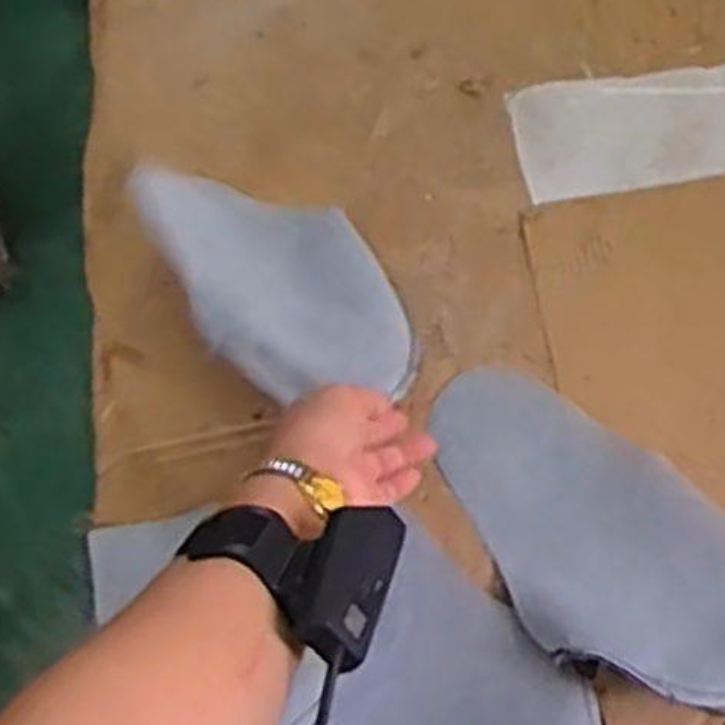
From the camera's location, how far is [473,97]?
2.925 ft

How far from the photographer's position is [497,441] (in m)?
0.758

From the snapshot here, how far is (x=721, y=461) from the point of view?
0.728 meters

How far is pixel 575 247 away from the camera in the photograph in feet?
2.681

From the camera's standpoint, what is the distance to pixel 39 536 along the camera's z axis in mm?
1620

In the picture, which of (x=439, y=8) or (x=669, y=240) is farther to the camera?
(x=439, y=8)

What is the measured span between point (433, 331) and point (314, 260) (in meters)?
0.102

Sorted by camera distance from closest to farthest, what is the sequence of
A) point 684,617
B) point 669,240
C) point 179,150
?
point 684,617
point 669,240
point 179,150

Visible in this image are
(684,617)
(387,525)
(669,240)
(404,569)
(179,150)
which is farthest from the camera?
(179,150)

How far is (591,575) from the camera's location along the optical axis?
0.694 metres

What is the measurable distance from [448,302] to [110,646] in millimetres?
440

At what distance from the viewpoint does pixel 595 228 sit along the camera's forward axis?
0.821m

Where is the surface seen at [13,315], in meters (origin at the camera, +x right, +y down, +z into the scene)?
(-0.533, -0.075, 1.745)

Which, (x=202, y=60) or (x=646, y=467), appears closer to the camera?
(x=646, y=467)

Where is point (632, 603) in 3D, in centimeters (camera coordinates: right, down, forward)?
(16.9, 15.0, 67.2)

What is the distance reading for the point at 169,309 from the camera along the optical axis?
32.51 inches

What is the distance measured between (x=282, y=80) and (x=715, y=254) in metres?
0.389

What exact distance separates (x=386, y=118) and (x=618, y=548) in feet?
1.314

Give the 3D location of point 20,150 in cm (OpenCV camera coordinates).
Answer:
(-54.3, -34.2, 179.7)

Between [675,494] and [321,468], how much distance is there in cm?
28.2

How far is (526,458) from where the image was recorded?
0.751 m

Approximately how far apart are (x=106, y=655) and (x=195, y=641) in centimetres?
3.5

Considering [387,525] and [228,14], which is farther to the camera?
[228,14]
